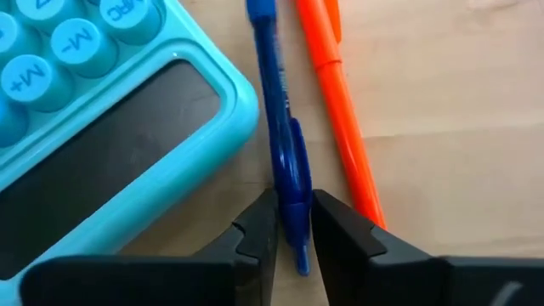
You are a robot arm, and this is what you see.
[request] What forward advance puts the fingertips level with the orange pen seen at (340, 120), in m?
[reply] 0.013 m ahead.
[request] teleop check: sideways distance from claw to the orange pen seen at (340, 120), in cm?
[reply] Approximately 1.7 cm to the right.
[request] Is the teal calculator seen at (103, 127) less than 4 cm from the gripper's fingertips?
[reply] Nope
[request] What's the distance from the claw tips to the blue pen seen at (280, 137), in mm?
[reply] Estimated at 29 mm.
